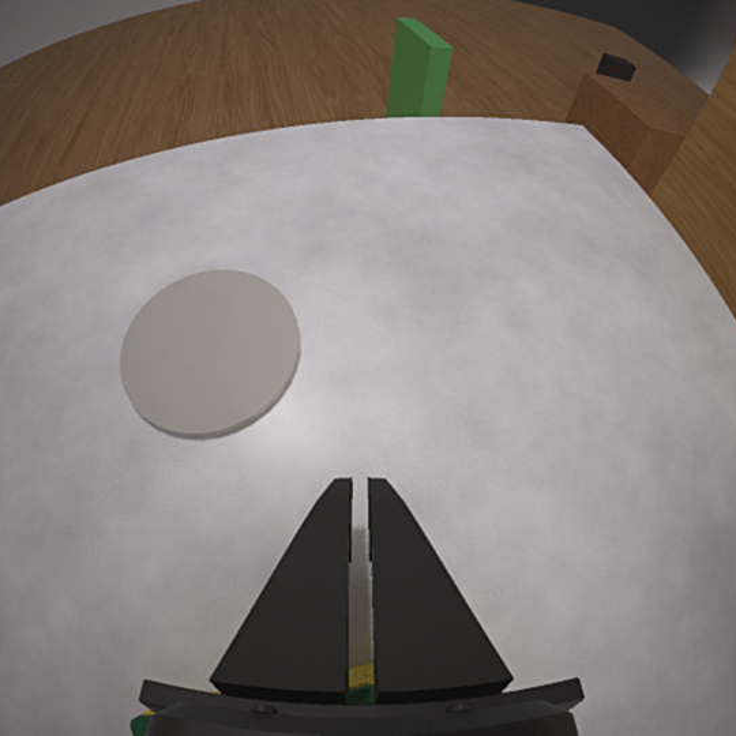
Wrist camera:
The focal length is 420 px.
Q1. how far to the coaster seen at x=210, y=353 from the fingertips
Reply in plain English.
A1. Something like 91 millimetres.

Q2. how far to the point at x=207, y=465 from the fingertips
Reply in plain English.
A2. Something like 67 millimetres.

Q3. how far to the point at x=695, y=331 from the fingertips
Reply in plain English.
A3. Something like 231 millimetres.

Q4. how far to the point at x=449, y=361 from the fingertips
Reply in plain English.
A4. Something like 79 millimetres.

